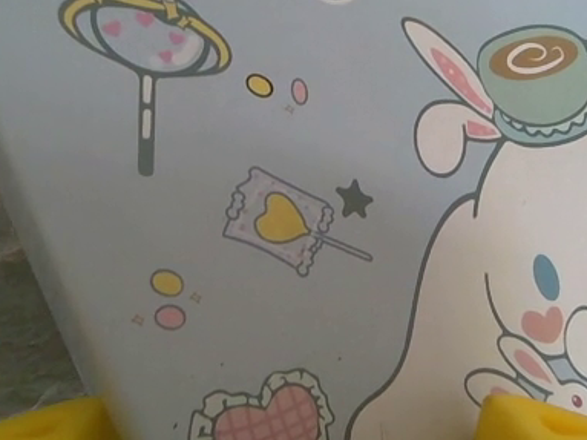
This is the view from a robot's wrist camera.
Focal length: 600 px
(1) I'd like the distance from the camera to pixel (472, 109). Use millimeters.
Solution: 103 millimeters
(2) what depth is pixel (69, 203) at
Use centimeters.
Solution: 7 centimeters
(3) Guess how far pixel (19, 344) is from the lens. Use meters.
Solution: 0.13 meters
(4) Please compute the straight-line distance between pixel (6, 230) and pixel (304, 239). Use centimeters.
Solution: 8 centimeters
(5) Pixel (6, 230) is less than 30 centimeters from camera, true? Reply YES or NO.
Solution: YES
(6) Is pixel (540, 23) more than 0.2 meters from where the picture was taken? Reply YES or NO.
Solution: NO
